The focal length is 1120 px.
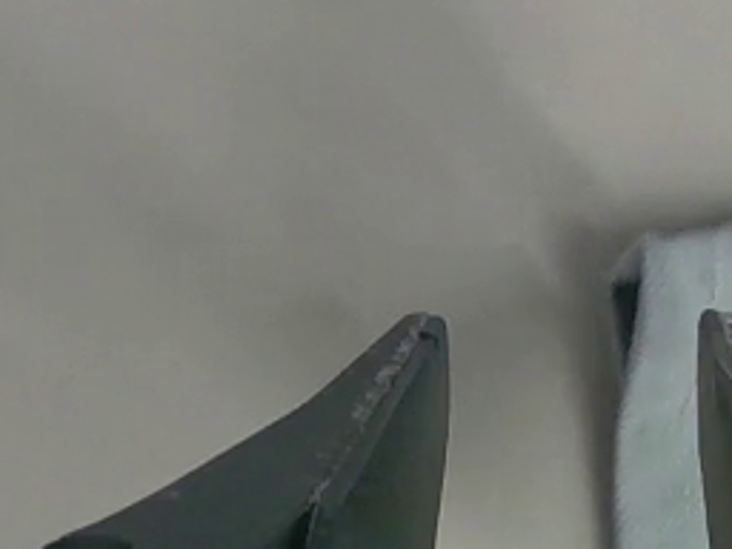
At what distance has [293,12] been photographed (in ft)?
0.538

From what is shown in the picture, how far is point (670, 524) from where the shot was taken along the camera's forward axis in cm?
17.8

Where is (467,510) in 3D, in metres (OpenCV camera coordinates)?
(0.016, 0.037, 0.177)

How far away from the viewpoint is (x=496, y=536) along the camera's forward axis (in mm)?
178

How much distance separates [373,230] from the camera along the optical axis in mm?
169

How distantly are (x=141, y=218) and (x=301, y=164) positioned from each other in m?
0.024

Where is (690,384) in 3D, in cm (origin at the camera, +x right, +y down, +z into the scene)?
(5.2, 1.8, 17.4)

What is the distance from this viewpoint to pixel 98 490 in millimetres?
175

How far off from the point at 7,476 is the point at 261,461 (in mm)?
88

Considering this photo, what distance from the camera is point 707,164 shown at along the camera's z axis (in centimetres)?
16.9

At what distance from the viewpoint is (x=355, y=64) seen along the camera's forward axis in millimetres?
165

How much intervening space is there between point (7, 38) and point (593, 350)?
97 mm

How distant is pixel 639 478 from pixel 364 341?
49 mm

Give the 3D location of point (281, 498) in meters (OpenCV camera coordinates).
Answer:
(-0.006, 0.017, 0.089)

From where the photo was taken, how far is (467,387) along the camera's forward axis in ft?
0.570

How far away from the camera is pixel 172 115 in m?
0.166

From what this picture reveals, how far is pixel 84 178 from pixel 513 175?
2.43 inches
